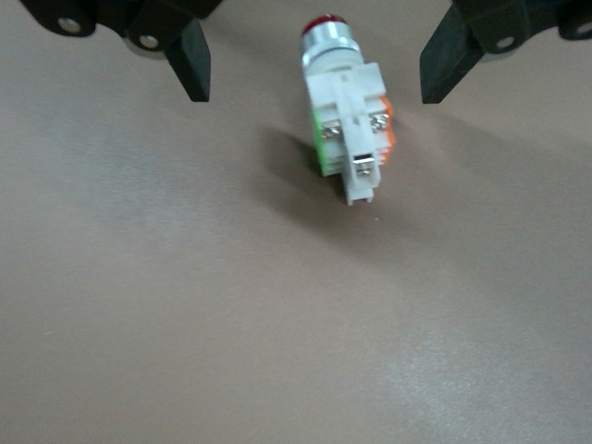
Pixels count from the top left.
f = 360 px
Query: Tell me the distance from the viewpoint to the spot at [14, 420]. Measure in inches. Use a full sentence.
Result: From the lens, the spot at [14, 420] is about 6.4 inches away.
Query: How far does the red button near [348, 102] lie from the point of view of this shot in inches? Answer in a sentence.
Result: The distance between the camera and the red button near [348, 102] comes out to 5.6 inches.
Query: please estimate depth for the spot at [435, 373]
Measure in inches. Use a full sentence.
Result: Measured from the camera, the spot at [435, 373] is 6.0 inches away.
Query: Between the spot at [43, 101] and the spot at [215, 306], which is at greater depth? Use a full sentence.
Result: Between the spot at [43, 101] and the spot at [215, 306], the more distant from the lens is the spot at [43, 101].
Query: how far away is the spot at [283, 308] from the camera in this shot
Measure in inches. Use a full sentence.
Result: Measured from the camera, the spot at [283, 308] is 6.4 inches away.
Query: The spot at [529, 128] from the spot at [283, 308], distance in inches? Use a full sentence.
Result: Taking depth into account, the spot at [529, 128] and the spot at [283, 308] are 5.8 inches apart.
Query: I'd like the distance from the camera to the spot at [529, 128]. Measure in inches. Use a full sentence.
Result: The range from the camera to the spot at [529, 128] is 6.8 inches.
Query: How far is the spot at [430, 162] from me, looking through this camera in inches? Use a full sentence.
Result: The spot at [430, 162] appears at a camera distance of 6.8 inches.
